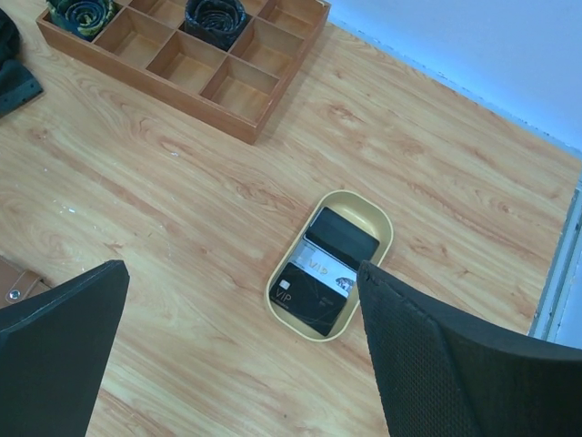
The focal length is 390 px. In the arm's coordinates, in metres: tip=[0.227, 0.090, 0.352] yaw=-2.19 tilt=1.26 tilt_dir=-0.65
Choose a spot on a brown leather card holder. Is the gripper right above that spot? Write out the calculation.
Brown leather card holder: pixel (4, 284)
Spot straight below the gripper: (217, 342)
Offset right in the image: about -0.244 m
Offset up in the image: about 0.057 m
Image right, in the arm's axes = (cos(yaw), sin(yaw)) = (cos(-2.19), sin(-2.19)) = (-0.580, -0.814)
Image up, in the arm's axes = (-sin(yaw), cos(yaw)) = (0.814, -0.580)
Move = offset right * image right + offset up * image up = -0.244 * (-0.580, -0.814) + 0.057 * (0.814, -0.580) = (0.188, 0.166) m
Goal = tip + move = (0.227, 0.090) + (0.188, 0.166) = (0.415, 0.256) m
Length of the move = sqrt(0.188^2 + 0.166^2) = 0.251 m
Lined up (within 0.02 m)? 0.251 >= 0.02, so no
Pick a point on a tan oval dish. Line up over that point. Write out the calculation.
Tan oval dish: pixel (355, 208)
Spot straight below the gripper: (217, 342)
Offset right in the image: about 0.176 m
Offset up in the image: about 0.173 m
Image right, in the arm's axes = (cos(yaw), sin(yaw)) = (cos(-2.19), sin(-2.19)) = (-0.580, -0.814)
Image up, in the arm's axes = (-sin(yaw), cos(yaw)) = (0.814, -0.580)
Move = offset right * image right + offset up * image up = 0.176 * (-0.580, -0.814) + 0.173 * (0.814, -0.580) = (0.039, -0.244) m
Goal = tip + move = (0.227, 0.090) + (0.039, -0.244) = (0.266, -0.154) m
Length of the move = sqrt(0.039^2 + (-0.244)^2) = 0.247 m
Already lined up (within 0.02 m)? 0.247 >= 0.02, so no
